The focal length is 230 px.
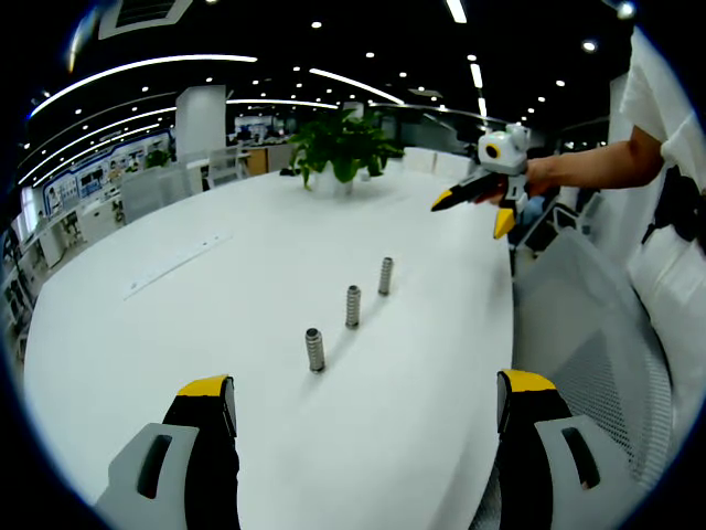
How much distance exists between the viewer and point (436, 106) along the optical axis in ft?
15.963

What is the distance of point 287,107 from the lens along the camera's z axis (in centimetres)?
518.7

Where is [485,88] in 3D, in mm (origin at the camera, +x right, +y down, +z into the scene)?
(2820, -4094, 3573)

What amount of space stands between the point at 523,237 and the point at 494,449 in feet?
3.674

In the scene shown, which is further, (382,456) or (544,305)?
(544,305)

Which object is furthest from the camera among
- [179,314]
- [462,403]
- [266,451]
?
[179,314]

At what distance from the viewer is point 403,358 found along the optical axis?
0.822ft

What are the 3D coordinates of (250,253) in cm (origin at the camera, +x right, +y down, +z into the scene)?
(-21.9, -3.0, 42.4)

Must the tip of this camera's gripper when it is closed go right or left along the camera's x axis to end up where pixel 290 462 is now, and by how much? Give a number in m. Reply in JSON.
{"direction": "left", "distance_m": 0.064}

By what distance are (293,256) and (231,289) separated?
13.6cm

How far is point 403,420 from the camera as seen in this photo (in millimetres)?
186

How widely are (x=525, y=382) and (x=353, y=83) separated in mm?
6559

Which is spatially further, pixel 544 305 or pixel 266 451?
pixel 544 305

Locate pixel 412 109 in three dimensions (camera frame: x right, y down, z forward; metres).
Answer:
(1.305, -4.149, 4.995)

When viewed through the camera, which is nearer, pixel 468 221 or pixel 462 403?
pixel 462 403

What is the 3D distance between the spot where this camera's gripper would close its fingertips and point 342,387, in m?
0.120

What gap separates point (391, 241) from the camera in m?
0.498

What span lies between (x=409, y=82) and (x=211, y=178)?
5.003 m

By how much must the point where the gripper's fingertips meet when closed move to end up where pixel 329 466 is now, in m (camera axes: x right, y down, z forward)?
(-0.031, 0.108, 0.028)

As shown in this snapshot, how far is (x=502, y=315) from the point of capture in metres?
0.314

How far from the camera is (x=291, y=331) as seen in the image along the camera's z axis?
0.272 m

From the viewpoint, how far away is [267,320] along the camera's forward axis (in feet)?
0.931

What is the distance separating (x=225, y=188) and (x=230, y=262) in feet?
2.390

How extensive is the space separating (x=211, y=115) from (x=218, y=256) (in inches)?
231.30

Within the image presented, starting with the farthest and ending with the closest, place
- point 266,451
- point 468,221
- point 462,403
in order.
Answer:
point 468,221
point 462,403
point 266,451

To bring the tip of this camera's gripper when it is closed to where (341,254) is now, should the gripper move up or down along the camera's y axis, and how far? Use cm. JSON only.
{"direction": "up", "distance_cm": 8.5}

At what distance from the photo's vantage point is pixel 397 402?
7.97 inches
